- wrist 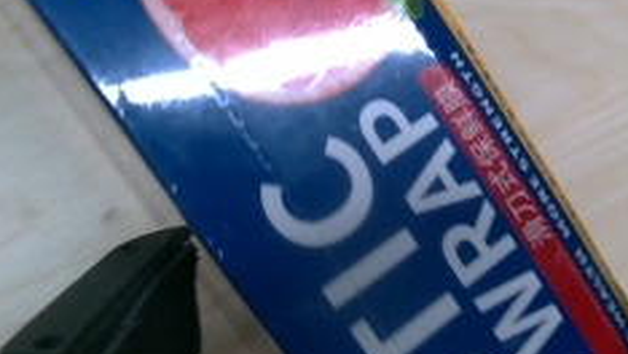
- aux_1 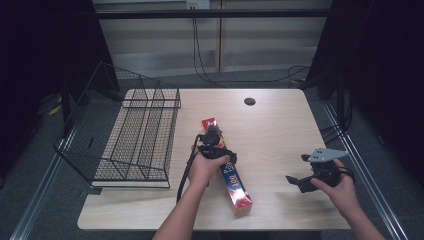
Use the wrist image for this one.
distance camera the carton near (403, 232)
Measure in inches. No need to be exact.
~3 inches
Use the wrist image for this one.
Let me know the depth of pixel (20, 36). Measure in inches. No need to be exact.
~5 inches
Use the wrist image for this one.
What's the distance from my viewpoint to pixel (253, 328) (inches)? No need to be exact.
~5 inches
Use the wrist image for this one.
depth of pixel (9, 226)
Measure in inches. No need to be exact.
~4 inches
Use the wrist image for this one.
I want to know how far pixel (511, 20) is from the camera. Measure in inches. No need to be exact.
~6 inches
